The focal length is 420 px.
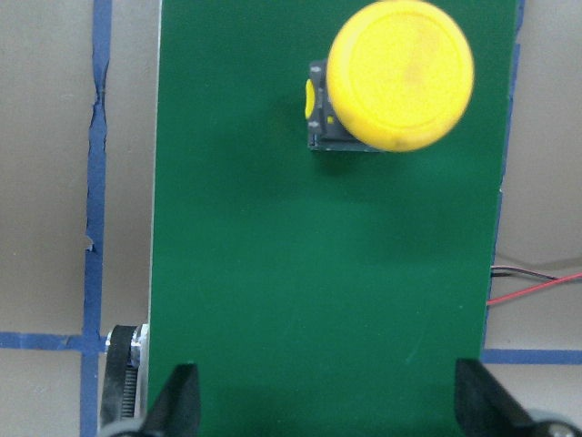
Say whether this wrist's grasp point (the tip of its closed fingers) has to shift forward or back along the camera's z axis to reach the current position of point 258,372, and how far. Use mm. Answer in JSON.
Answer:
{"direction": "forward", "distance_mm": 27}

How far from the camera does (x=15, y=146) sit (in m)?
0.24

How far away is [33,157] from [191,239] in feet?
0.42

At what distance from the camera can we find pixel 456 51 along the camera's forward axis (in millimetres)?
121

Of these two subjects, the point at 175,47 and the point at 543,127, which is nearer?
the point at 175,47

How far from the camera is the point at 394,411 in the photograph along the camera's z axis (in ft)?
0.64

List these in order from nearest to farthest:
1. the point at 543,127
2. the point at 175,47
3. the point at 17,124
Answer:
the point at 175,47 → the point at 17,124 → the point at 543,127

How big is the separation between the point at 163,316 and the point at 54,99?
0.14 m

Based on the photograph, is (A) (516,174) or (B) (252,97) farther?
(A) (516,174)

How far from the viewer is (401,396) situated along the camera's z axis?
194 millimetres

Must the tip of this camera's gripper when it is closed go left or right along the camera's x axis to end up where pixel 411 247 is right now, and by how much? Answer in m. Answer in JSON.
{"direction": "right", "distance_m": 0.040}

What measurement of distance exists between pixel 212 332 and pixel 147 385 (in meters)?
0.04

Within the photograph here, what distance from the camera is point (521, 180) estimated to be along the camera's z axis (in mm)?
262

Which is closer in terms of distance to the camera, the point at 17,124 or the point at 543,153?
the point at 17,124

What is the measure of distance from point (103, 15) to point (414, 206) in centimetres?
19.8

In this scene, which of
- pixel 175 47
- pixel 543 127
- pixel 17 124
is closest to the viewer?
pixel 175 47

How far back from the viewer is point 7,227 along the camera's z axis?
0.24m

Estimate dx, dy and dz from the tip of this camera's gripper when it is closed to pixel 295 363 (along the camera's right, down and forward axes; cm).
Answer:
(-1.1, 0.6, 2.9)

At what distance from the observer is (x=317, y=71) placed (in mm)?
146

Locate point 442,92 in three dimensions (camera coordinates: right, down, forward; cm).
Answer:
(4.2, -3.6, 12.1)

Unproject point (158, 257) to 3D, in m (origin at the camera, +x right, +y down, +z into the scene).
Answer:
(-0.058, 0.017, 0.177)

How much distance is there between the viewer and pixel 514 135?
0.26 meters

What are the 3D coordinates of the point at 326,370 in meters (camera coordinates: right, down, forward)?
(0.013, 0.070, 0.190)

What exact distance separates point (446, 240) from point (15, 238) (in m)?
0.23

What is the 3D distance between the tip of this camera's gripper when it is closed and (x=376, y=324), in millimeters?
41

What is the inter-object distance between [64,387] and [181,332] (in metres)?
0.12

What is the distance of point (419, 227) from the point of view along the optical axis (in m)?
0.19
